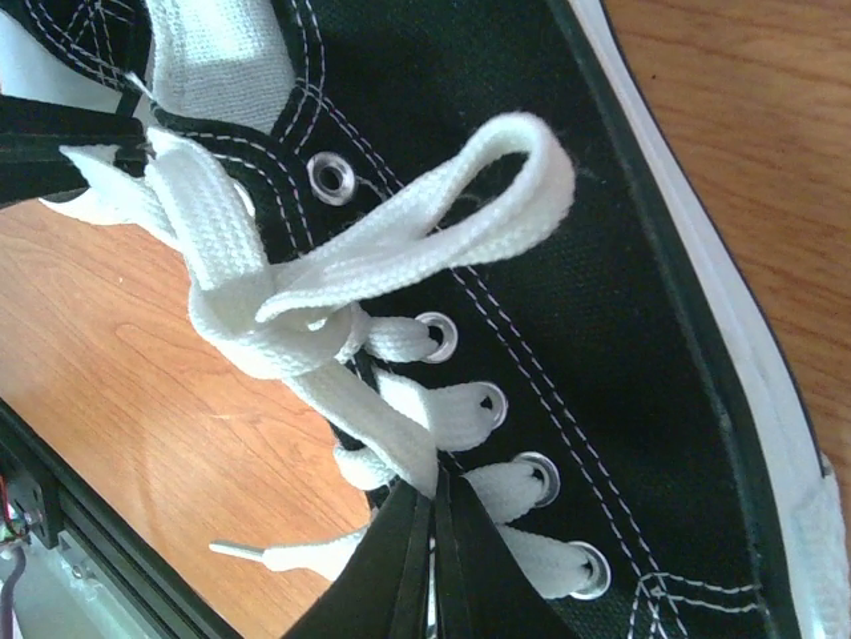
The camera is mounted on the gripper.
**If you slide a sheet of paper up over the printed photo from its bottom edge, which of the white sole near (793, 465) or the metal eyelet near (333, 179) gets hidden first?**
the white sole

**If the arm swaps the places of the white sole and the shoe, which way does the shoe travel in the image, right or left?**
right

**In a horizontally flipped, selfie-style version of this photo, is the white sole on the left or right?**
left

